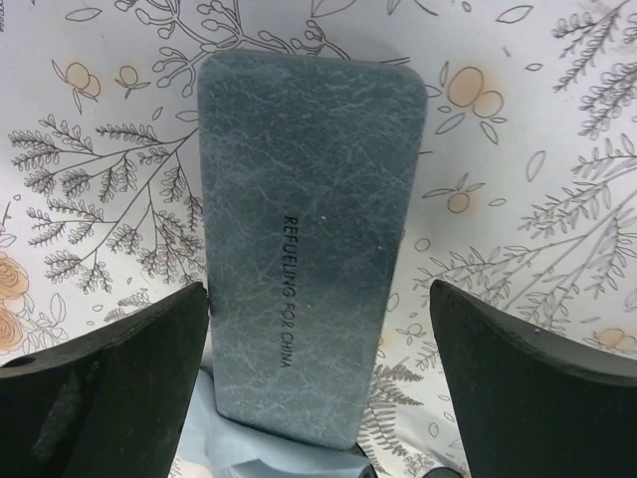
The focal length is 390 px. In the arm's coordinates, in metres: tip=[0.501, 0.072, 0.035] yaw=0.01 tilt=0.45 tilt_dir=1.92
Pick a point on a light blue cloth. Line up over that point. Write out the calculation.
Light blue cloth: at (233, 450)
Where the gripper would land: (317, 294)
Gap right in the picture ≈ -0.037 m
Gap up in the picture ≈ -0.079 m
Picture right, in the arm's axes = (cos(yaw), sin(yaw)) = (cos(0.01), sin(0.01)) = (1.000, 0.010)
Picture up, in the arm's axes = (-sin(yaw), cos(yaw)) = (-0.010, 1.000)
Move = gap right × picture right + gap up × picture up = -0.037 × (1.000, 0.010) + (-0.079) × (-0.010, 1.000) = (-0.036, -0.079) m
New position = tip + move = (0.501, 0.072) + (-0.036, -0.079) = (0.465, -0.007) m
Distance to move = √((-0.036)² + (-0.079)²) = 0.087 m
Already lined up (within 0.02 m)? 0.087 ≥ 0.02, so no
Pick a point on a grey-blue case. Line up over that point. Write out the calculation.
Grey-blue case: at (311, 139)
Where the gripper would land: (317, 294)
Gap right in the picture ≈ 0.002 m
Gap up in the picture ≈ 0.061 m
Picture right, in the arm's axes = (cos(yaw), sin(yaw)) = (cos(0.01), sin(0.01)) = (1.000, 0.010)
Picture up, in the arm's axes = (-sin(yaw), cos(yaw)) = (-0.010, 1.000)
Move = gap right × picture right + gap up × picture up = 0.002 × (1.000, 0.010) + 0.061 × (-0.010, 1.000) = (0.001, 0.061) m
New position = tip + move = (0.501, 0.072) + (0.001, 0.061) = (0.502, 0.133) m
Distance to move = √(0.001² + 0.061²) = 0.061 m
Already lined up (within 0.02 m)? 0.061 ≥ 0.02, so no
